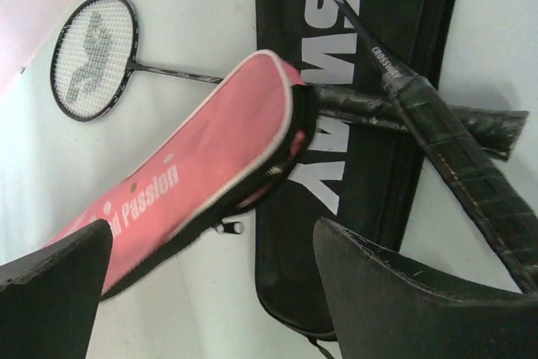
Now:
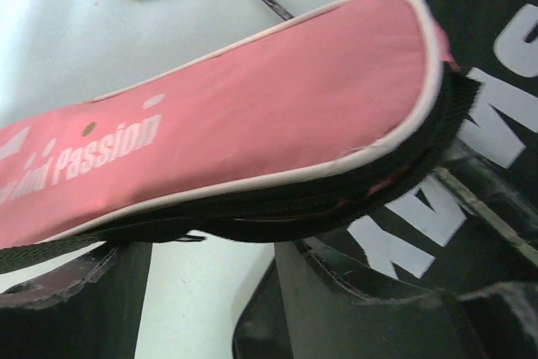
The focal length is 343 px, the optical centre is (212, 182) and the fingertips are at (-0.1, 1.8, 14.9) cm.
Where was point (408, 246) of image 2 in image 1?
[325, 164]
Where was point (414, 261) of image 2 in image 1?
[334, 171]
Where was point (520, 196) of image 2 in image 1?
[356, 94]
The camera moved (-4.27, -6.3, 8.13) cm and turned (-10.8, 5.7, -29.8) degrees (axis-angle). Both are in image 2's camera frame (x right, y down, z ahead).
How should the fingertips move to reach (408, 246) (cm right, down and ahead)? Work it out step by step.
Match in image 1: (325, 164)
Lens distortion: small
Corrected for the turn = (325, 164) rotated by (10.8, -5.7, 29.8) degrees = (301, 152)
Parallax in x = 301 - 408 = -107 px
Pixels from centre = 301 - 212 = 89 px
Depth = (focal length * move right - pixels from centre * move ahead) / parallax = (343 * (-4.27) - 89 * 8.13) / (-107) = (-1464.61 - 723.57) / (-107) = -2188.18 / (-107) = 20.5 cm
Right of the camera = (x - centre x) * depth / focal length = (408 - 212) * 20.5 / 343 = 11.7 cm
Down from the camera = (y - centre y) * depth / focal length = (246 - 182) * 20.5 / 343 = 3.8 cm
From the fingertips = (right, down, depth) - fingertips = (11.7, 3.8, 20.5) - (-0.1, 1.8, 14.9) = (11.8, 2.0, 5.6) cm
Between the fingers? no
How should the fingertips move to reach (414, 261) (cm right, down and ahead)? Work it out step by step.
Match in image 1: (334, 171)
Lens distortion: small
Corrected for the turn = (334, 171) rotated by (10.8, -5.7, 29.8) degrees = (305, 162)
Parallax in x = 305 - 414 = -109 px
Pixels from centre = 305 - 212 = 93 px
Depth = (focal length * move right - pixels from centre * move ahead) / parallax = (343 * (-4.27) - 93 * 8.13) / (-109) = (-1464.61 - 756.09) / (-109) = -2220.7 / (-109) = 20.4 cm
Right of the camera ≈ 12.2 cm
Down from the camera ≈ 4.7 cm
From the fingertips = (right, down, depth) - fingertips = (12.2, 4.7, 20.4) - (-0.1, 1.8, 14.9) = (12.3, 2.9, 5.5) cm
Between the fingers? no
